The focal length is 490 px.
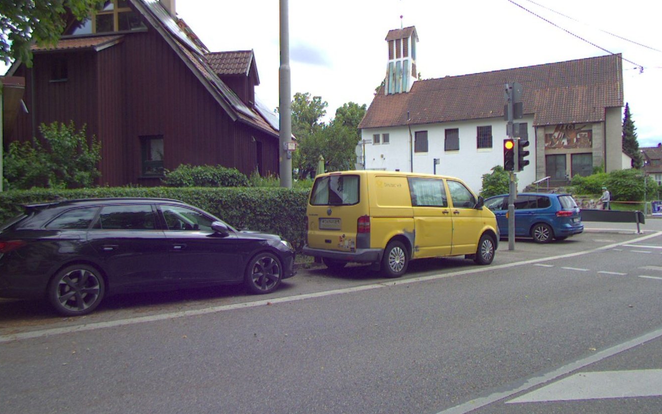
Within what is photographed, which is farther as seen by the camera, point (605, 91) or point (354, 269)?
point (605, 91)

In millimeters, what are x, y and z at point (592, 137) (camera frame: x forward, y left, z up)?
(44090, -22524, 5861)

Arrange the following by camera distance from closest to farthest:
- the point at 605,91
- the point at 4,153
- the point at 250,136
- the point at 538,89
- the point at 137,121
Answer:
the point at 4,153 < the point at 137,121 < the point at 250,136 < the point at 605,91 < the point at 538,89

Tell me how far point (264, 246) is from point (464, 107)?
4693 centimetres

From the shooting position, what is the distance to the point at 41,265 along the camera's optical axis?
5633 mm

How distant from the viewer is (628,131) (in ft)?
272

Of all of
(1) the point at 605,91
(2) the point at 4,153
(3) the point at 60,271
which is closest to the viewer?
(3) the point at 60,271

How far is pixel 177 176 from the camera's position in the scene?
14225 mm

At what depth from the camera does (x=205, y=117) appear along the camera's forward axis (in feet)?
51.5

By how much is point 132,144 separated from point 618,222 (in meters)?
20.4

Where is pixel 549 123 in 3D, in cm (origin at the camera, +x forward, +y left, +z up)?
(4620, -1986, 732)

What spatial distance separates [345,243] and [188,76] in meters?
9.55

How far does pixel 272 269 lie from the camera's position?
7761mm

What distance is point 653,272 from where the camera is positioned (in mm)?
9607

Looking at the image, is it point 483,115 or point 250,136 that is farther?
point 483,115

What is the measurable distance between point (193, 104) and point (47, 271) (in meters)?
10.8

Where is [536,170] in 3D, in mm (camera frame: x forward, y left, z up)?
(46026, -18594, 3198)

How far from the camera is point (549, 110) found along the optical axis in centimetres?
4649

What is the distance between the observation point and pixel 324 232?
9.41 metres

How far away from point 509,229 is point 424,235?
27.8ft

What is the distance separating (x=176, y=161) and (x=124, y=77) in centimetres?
330

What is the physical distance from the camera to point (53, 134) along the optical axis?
1305cm
